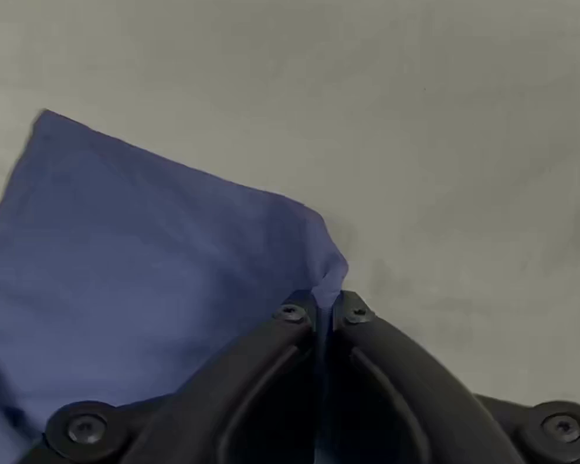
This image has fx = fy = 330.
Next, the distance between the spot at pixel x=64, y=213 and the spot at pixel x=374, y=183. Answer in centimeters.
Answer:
Approximately 20.1 centimeters
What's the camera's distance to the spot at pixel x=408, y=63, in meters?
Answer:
Approximately 0.154 meters
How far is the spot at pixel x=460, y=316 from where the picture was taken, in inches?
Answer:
Approximately 4.6 inches
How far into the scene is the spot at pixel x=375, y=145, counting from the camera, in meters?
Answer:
Approximately 0.143 meters
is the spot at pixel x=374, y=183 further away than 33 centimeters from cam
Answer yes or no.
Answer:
No
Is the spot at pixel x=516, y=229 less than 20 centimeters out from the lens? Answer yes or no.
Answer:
Yes
